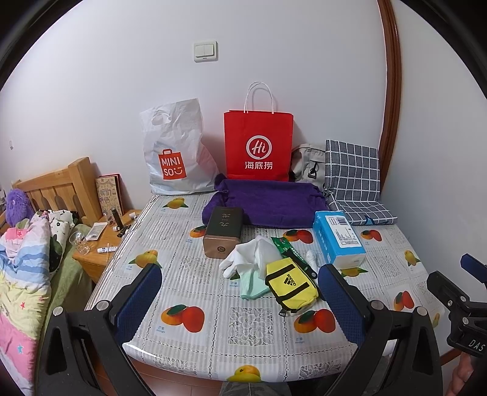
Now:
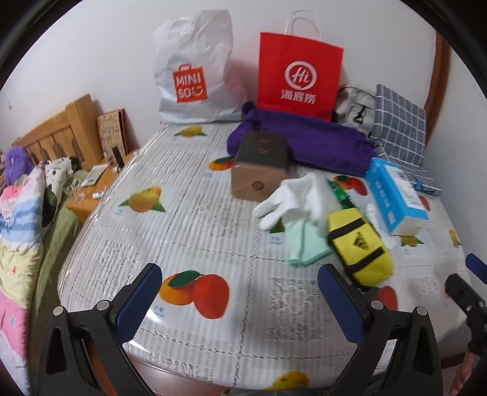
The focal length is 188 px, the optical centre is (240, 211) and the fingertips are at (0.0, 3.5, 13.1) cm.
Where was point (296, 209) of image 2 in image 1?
[242, 264]
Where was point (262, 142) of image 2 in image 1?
[224, 216]
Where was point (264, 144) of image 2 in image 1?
[225, 219]
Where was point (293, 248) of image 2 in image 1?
[244, 288]
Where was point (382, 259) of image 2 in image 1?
[307, 290]
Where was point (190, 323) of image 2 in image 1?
[181, 335]
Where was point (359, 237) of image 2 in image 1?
[289, 278]
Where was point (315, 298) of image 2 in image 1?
[261, 319]
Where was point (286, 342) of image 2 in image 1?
[241, 346]
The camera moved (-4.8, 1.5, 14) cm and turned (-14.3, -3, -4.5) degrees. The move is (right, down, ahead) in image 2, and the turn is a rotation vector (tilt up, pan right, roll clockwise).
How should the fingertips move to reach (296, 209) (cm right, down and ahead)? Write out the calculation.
In image 1: (242, 264)
Lens distortion: small
Corrected for the turn = (242, 264) rotated by (14.3, 3, 4.5) degrees = (249, 216)
Shift in x = 249 - 296 = -47 px
Pixels from centre = 249 - 240 = 9 px
Depth = (focal length * move right - pixels from centre * move ahead) / shift = (188 * (-4.8) - 9 * 14) / (-47) = (-902.4 - 126) / (-47) = -1028.4 / (-47) = 21.9 cm
Right of the camera: about 6.7 cm
Down from the camera: about -0.3 cm
Offset = (right, down, depth) - fingertips = (6.7, -0.3, 21.9) - (0.0, 3.5, 13.1) = (6.7, -3.8, 8.8) cm
Is that point where the fingertips would close? no
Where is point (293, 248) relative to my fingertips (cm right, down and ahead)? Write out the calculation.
In image 1: (244, 288)
Lens distortion: small
Corrected for the turn = (244, 288) rotated by (14.3, 3, 4.5) degrees = (249, 238)
Shift in x = 249 - 293 = -44 px
Pixels from centre = 249 - 240 = 9 px
Depth = (focal length * move right - pixels from centre * move ahead) / shift = (188 * (-4.8) - 9 * 14) / (-44) = (-902.4 - 126) / (-44) = -1028.4 / (-44) = 23.4 cm
Right of the camera: about 7.0 cm
Down from the camera: about 4.7 cm
Offset = (right, down, depth) - fingertips = (7.0, 4.7, 23.4) - (0.0, 3.5, 13.1) = (7.0, 1.2, 10.3) cm
Is that point where the fingertips would close? no
